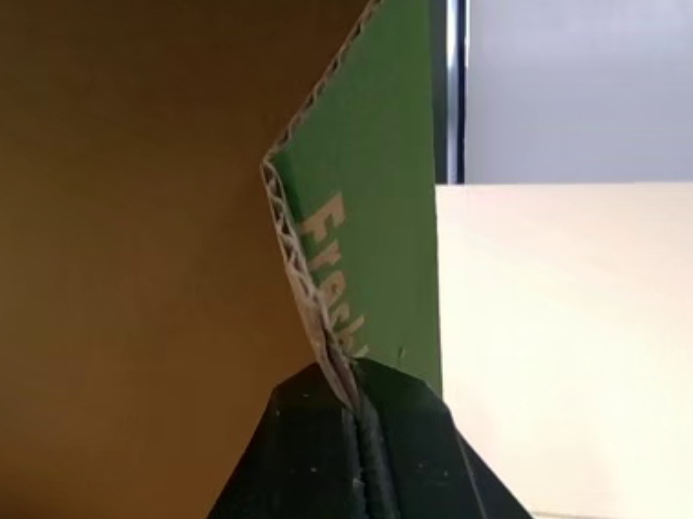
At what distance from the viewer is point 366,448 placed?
0.230 feet

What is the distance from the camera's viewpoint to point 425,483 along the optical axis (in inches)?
2.59

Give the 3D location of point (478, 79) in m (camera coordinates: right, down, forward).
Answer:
(0.148, -0.203, 0.849)

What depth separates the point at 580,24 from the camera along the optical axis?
80.8 cm

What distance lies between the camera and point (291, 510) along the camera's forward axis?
63 mm

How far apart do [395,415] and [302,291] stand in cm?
1.6

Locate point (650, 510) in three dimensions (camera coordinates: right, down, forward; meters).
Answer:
(0.130, 0.109, 0.309)

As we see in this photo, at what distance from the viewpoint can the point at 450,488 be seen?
2.59 inches

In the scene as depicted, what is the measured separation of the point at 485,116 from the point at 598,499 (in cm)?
61.3

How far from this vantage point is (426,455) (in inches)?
2.72

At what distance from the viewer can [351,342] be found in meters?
0.088

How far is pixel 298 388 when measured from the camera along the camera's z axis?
3.17 inches

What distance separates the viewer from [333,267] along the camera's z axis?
81 mm

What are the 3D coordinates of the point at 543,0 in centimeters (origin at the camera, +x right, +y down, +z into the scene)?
(20.9, -27.4, 80.5)
